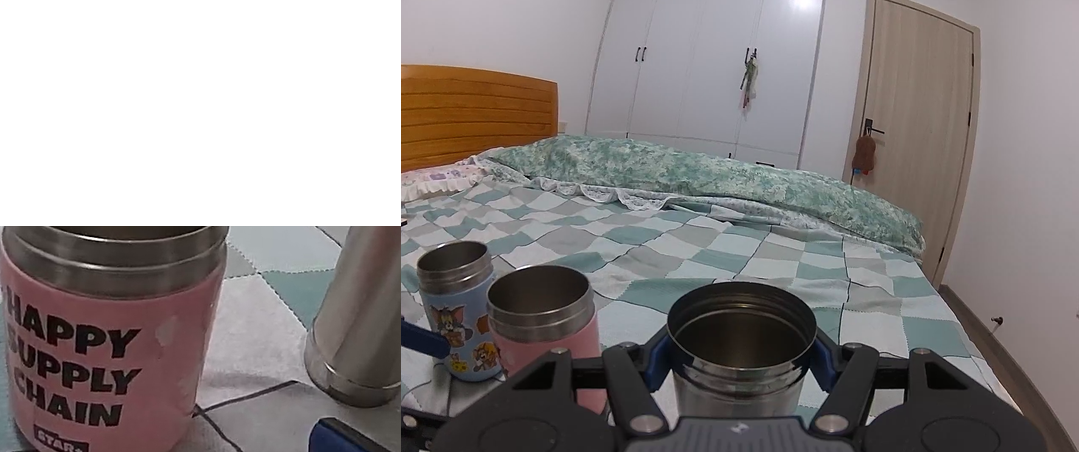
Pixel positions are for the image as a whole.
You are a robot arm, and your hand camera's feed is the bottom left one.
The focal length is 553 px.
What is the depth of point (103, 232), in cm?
22.8
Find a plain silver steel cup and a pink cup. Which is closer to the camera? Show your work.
Plain silver steel cup: at (381, 267), depth ≈ 23.5 cm
Pink cup: at (111, 311), depth ≈ 16.8 cm
Depths: 16.8 < 23.5
Closer to the camera: pink cup
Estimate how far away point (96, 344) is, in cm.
17.4
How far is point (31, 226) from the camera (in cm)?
16.4
